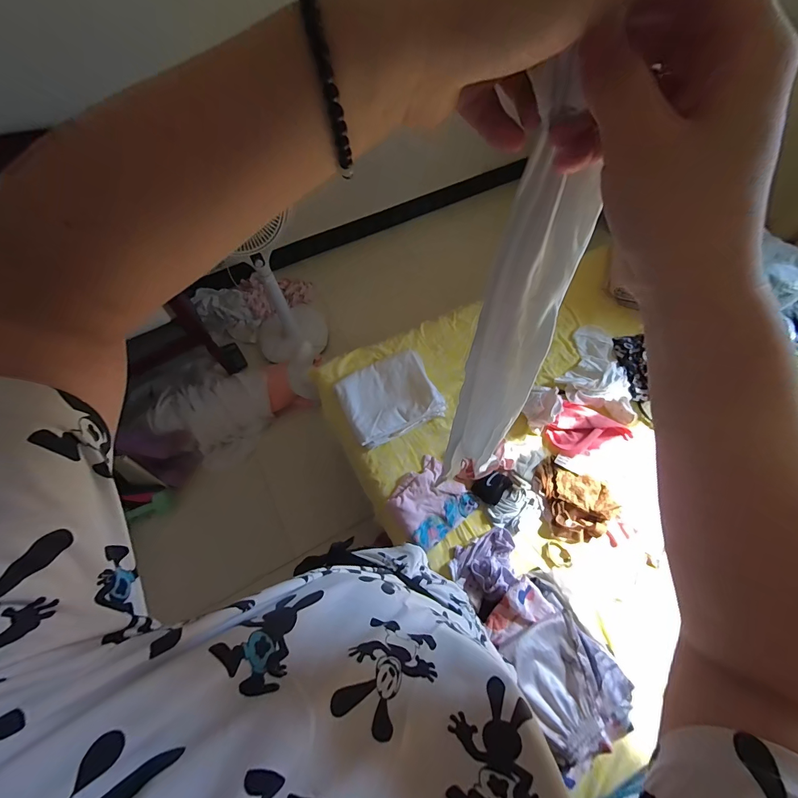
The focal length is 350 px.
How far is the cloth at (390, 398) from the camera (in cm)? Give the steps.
Edge pixels: (347, 418), (429, 379)
True size ≈ 27.2 cm
Apparent size = √((429 − 347)² + (418 − 379)²) = 91 px
Depth = focal length × true size ÷ apparent size = 350 × 27.2 ÷ 91 = 104.6 cm
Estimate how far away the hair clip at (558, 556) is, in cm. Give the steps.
Edge pixels: (541, 554), (570, 554)
True size ≈ 7.2 cm
Apparent size = 570 − 541 = 29 px
Depth = focal length × true size ÷ apparent size = 350 × 7.2 ÷ 29 = 86.9 cm
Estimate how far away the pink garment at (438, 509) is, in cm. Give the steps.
Edge pixels: (408, 540), (464, 485)
True size ≈ 20.4 cm
Apparent size = √((464 − 408)² + (540 − 485)²) = 78 px
Depth = focal length × true size ÷ apparent size = 350 × 20.4 ÷ 78 = 91.5 cm
